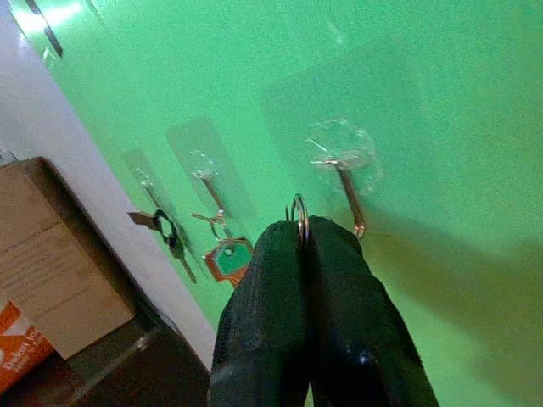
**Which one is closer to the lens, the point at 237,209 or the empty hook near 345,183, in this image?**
The empty hook near 345,183

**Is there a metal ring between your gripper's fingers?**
Yes, a metal ring is held between the tips of my fingers.

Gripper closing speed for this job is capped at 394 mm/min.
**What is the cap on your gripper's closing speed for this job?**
My gripper's closing speed is capped at 394 mm/min.

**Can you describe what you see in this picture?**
My dark gripper is holding a metal ring in front of a green surface with a row of clear-backed metal hooks, some with keys on them, and a cardboard box is off to the left.

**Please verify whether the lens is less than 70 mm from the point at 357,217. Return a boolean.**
False

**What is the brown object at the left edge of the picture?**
It is a cardboard box.

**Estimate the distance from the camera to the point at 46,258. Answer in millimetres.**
649 mm

